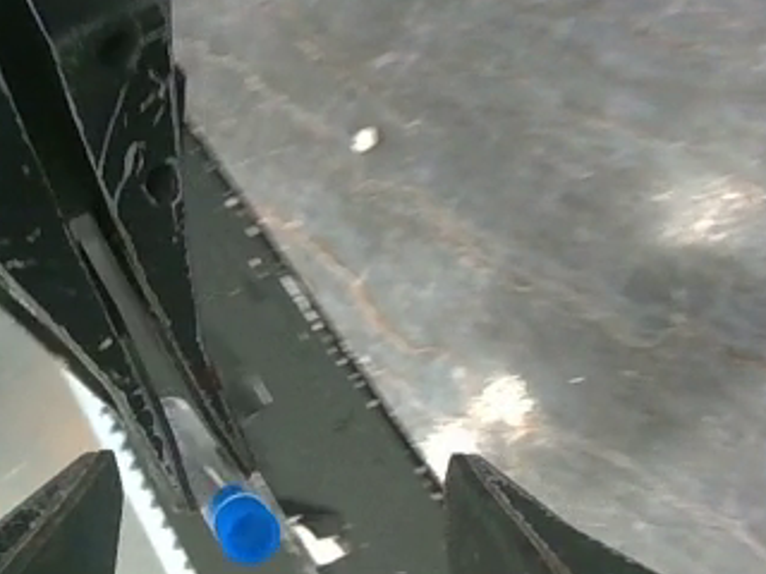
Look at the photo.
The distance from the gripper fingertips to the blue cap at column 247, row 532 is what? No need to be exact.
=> 5 cm
